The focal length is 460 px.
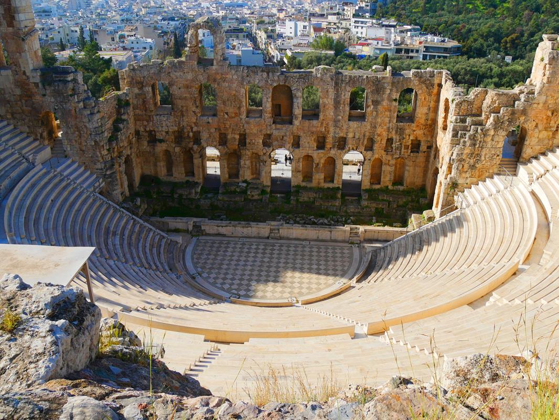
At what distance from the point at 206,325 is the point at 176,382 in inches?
247

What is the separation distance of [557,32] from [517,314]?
7792 cm

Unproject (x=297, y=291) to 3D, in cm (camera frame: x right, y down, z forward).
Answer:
(75, 339, 1933)

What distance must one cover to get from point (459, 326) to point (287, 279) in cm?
906

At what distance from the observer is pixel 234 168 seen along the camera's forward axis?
26.8m

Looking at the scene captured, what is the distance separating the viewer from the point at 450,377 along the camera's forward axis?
6.11m

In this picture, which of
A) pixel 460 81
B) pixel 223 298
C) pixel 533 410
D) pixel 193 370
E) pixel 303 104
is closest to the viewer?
pixel 533 410

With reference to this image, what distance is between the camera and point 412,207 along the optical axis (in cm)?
2495

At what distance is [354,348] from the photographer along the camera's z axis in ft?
39.5

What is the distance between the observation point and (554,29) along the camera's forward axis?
73.8m

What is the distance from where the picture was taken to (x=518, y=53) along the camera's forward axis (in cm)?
7219

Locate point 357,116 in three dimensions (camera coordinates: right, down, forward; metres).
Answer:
(4.22, -5.01, 25.03)

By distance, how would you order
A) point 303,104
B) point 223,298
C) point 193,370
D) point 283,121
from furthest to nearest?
point 303,104 → point 283,121 → point 223,298 → point 193,370

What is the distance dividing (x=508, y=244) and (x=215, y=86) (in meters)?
15.7

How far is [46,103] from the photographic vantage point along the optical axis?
20766 millimetres

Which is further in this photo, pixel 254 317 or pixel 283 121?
pixel 283 121

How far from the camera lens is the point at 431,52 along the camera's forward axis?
253 ft

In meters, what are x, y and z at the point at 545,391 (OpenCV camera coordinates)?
(3.01, 2.05, 5.25)

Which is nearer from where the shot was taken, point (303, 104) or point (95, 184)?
point (95, 184)

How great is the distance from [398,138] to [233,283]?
11.8 m

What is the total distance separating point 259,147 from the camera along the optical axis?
82.5 feet

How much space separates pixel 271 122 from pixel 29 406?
2134cm

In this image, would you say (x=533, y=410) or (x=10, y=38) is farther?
(x=10, y=38)
